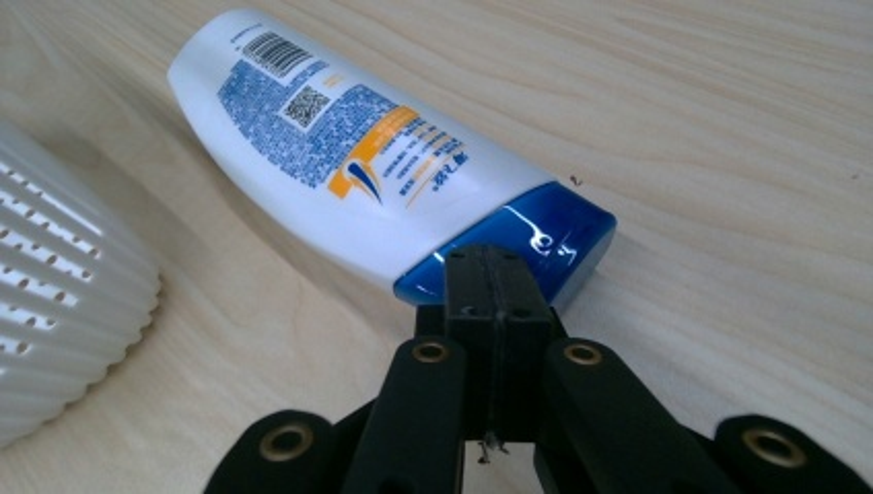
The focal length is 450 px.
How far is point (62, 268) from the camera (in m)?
0.117
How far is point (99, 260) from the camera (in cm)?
12.8
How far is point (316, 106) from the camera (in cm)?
14.0
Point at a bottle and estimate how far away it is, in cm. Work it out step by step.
Location: (379, 180)
Opposite edges: (331, 257), (420, 101)
Size in pixels = √((420 - 331)² + (257 - 101)²) = 180 px
Real size ≈ 5.5 cm
Distance = focal length × real size / size in pixels = 450 × 5.5 / 180 = 13.8 cm
